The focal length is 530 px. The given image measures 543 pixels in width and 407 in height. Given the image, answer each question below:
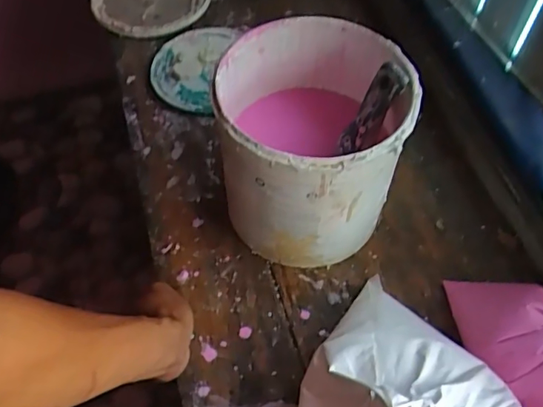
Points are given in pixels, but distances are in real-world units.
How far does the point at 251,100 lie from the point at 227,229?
5.68 inches

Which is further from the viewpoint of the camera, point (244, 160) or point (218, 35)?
point (218, 35)

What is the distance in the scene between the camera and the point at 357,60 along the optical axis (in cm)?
53.3

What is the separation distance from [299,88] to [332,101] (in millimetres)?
39

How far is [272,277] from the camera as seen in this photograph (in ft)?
1.859

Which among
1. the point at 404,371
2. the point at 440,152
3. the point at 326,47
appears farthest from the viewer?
the point at 440,152

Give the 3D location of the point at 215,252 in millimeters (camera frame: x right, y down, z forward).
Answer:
(-61, 54, 581)

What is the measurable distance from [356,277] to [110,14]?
0.579 meters

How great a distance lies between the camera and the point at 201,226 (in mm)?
603

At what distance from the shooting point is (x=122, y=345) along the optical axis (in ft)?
1.326

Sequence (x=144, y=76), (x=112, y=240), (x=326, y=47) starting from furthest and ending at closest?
(x=112, y=240)
(x=144, y=76)
(x=326, y=47)

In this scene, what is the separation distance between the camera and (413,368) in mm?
434

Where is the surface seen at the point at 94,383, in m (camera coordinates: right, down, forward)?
(-0.125, 0.128, 0.376)

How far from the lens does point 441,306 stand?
0.556m

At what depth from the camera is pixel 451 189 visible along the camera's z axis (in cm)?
62.9

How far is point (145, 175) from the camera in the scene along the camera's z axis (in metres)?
0.647

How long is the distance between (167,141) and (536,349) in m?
0.470

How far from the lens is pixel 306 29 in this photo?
525 millimetres

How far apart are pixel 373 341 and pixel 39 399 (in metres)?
0.264

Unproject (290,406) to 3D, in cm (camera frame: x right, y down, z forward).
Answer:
(1.8, 18.8, 48.9)

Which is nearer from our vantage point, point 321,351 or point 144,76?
point 321,351

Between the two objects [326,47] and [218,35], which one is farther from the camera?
[218,35]

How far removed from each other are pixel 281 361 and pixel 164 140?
321 millimetres
